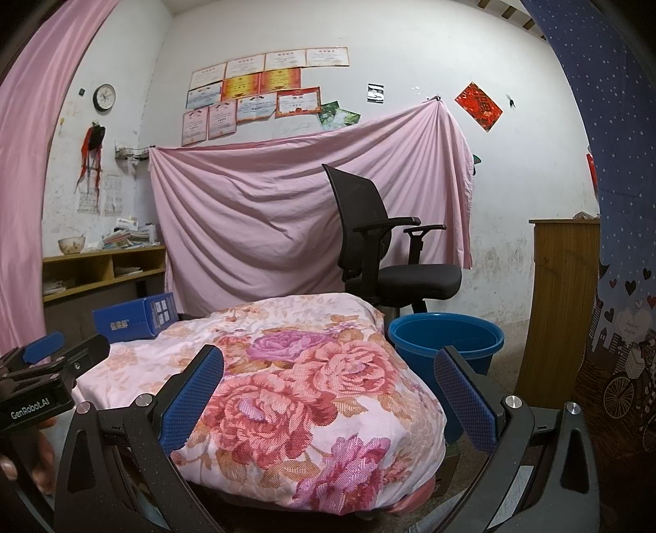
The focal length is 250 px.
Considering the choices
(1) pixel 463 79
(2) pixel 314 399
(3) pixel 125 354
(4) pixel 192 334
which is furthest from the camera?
(1) pixel 463 79

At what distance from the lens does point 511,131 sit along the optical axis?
126.4cm

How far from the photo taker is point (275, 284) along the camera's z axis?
4.418ft

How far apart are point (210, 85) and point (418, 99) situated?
1.412 m

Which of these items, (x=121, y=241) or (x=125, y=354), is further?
(x=121, y=241)

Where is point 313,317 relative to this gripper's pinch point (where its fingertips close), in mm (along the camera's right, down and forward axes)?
(-26, 55, 384)

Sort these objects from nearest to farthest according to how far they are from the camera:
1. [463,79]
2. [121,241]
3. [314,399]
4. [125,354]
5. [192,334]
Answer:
[314,399]
[125,354]
[192,334]
[121,241]
[463,79]

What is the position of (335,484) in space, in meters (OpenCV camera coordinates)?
(0.008, 0.162, 0.142)

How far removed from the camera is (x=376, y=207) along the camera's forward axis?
46.74 inches

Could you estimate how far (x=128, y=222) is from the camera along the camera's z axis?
1.121 metres

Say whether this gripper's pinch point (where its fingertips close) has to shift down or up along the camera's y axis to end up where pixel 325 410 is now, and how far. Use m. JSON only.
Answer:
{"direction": "down", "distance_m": 0.089}

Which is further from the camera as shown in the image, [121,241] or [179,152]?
[179,152]

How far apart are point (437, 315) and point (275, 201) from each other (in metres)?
1.013

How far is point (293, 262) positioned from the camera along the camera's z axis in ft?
4.370

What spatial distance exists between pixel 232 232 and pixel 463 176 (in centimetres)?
131.4

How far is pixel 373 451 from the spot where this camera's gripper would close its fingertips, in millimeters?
119

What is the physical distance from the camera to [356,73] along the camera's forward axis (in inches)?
48.97

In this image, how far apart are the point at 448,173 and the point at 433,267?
24.77 inches

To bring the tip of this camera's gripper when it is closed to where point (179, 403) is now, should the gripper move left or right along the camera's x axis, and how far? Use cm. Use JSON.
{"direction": "left", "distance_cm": 5.0}

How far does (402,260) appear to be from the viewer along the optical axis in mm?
1347

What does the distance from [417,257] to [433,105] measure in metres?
1.008

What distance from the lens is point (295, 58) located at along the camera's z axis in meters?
1.226

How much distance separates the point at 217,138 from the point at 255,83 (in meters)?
0.460

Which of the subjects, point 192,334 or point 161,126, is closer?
point 192,334

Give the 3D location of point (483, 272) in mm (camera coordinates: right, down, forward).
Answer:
(1026, -4, 1404)

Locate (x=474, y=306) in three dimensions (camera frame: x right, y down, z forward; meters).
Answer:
(0.978, 0.222, 1.435)

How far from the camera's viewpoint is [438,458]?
0.213m
